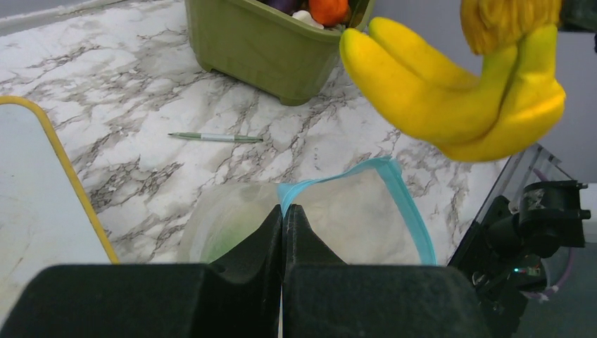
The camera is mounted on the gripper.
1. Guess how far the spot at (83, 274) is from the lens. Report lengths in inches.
About 1.3 inches.
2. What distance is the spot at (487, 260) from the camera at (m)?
About 0.484 metres.
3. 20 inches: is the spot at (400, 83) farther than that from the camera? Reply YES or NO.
NO
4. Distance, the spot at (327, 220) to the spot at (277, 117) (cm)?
I get 19.1 centimetres.
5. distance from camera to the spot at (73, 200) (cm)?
The depth is 26.5 centimetres.
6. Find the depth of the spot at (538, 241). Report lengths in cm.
Its depth is about 41.2 centimetres.
